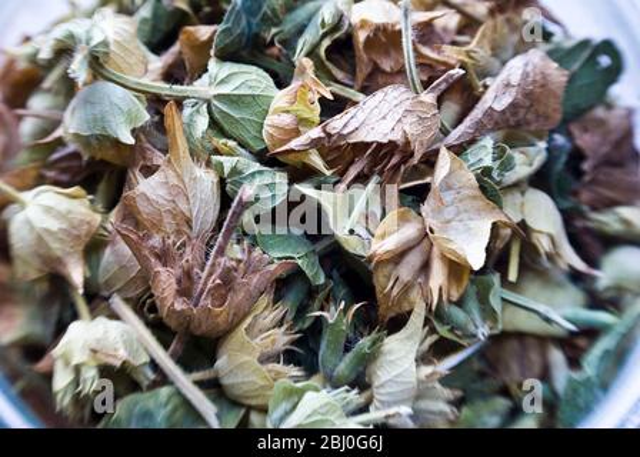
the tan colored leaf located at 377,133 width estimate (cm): 1
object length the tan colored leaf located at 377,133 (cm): 2
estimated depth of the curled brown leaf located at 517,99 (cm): 14
